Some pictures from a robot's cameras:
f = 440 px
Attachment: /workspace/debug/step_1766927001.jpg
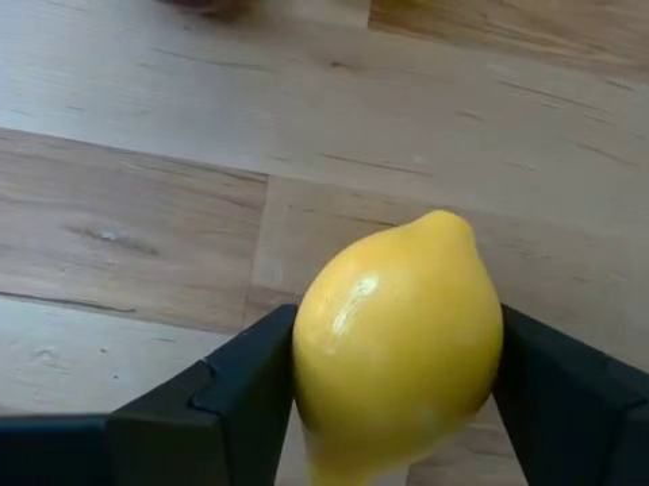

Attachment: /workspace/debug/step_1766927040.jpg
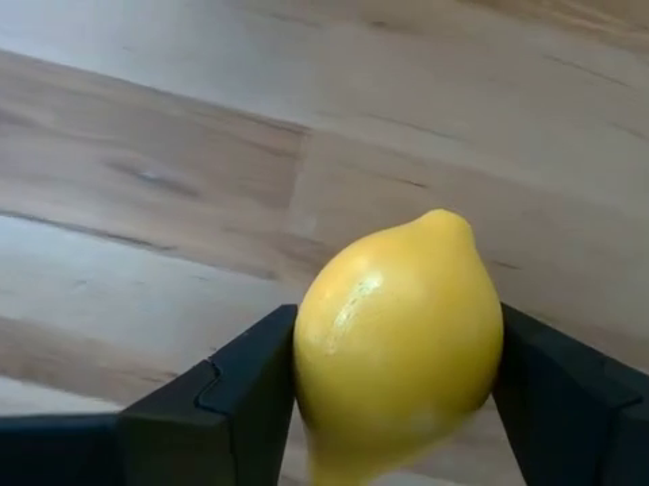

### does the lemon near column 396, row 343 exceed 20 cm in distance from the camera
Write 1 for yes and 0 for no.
0

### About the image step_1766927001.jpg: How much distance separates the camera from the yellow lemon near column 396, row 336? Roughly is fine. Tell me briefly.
Depth: 8 cm.

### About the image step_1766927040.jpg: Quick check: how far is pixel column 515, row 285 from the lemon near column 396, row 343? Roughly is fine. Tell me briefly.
Around 6 cm.

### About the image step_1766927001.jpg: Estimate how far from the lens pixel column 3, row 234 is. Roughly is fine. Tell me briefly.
Somewhere near 12 cm.

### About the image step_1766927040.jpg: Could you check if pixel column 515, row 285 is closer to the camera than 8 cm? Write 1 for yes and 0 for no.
0

